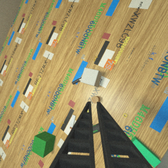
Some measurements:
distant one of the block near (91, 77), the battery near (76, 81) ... the battery
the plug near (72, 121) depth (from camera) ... 293 millimetres
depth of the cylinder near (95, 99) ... 253 millimetres
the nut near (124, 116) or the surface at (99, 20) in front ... the nut near (124, 116)
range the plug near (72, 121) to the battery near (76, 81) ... 133 millimetres
